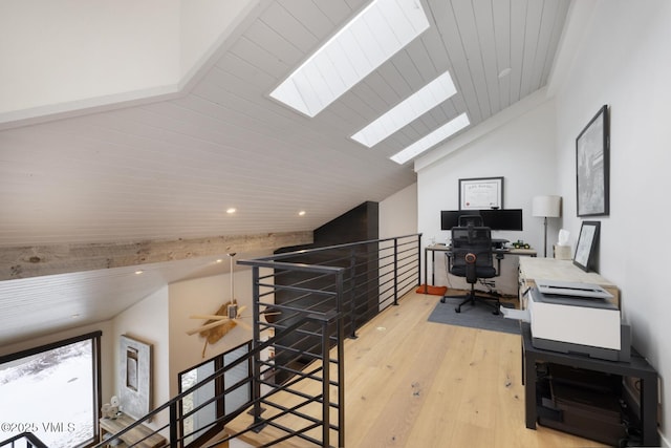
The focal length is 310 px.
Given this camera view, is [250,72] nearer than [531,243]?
Yes

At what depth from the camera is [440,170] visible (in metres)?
4.92

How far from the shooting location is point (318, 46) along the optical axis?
2.04m

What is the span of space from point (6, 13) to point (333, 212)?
187 inches

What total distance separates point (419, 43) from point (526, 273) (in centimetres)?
201

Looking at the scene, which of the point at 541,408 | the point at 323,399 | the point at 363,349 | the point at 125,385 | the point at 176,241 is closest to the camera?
the point at 323,399

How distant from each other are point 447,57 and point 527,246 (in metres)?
2.86

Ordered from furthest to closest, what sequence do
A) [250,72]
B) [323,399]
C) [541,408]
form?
[250,72]
[541,408]
[323,399]

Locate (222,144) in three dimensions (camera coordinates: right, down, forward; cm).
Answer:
(-95, -67, 261)

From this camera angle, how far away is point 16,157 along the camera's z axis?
6.17ft

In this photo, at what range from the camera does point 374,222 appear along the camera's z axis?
254 inches

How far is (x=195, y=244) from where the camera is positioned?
412cm

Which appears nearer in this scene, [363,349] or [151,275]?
[363,349]

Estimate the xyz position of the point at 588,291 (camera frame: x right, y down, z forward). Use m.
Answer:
(1.37, 0.36, 1.68)

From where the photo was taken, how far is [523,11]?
235 cm

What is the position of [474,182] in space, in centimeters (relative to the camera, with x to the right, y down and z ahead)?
(208, -63, 466)

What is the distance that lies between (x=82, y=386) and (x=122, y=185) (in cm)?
509

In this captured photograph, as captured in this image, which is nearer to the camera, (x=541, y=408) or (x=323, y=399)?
(x=323, y=399)

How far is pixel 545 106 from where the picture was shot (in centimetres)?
423

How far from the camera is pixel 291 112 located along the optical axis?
104 inches

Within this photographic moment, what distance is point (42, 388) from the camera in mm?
5059

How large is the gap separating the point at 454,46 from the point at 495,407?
270 centimetres

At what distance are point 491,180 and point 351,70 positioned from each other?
117 inches
